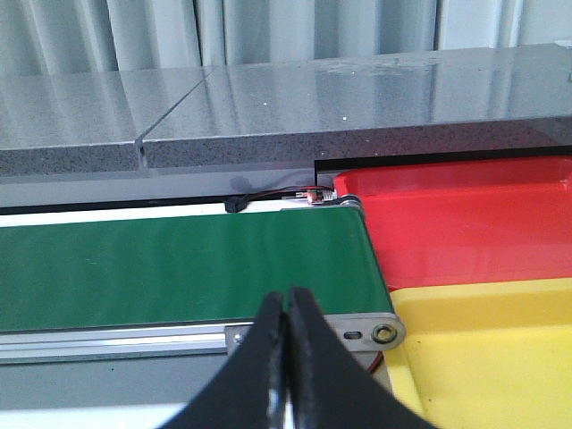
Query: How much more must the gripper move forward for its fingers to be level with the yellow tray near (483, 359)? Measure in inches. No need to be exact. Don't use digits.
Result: Six inches.
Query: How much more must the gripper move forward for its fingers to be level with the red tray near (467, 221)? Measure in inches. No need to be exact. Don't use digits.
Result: Fourteen inches.
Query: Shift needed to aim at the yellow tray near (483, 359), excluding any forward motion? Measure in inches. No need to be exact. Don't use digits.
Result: Six inches to the right and six inches down.
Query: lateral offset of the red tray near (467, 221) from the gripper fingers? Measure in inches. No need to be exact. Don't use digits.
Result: Eight inches to the right.
